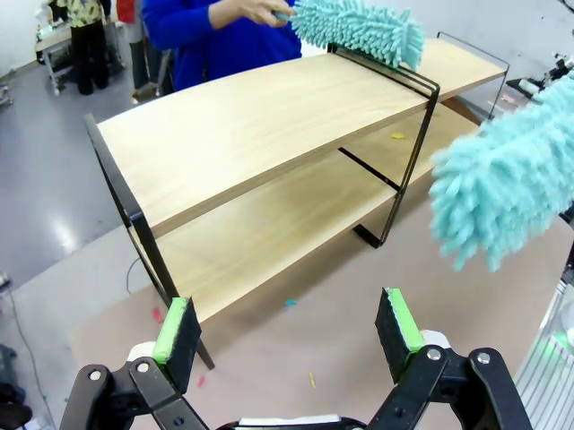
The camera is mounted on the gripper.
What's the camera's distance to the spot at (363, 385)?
18.4 inches

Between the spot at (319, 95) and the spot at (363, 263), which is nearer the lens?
The spot at (319, 95)

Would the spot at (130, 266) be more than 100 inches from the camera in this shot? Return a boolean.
False

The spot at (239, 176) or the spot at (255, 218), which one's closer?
The spot at (239, 176)

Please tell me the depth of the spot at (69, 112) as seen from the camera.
106.4 inches

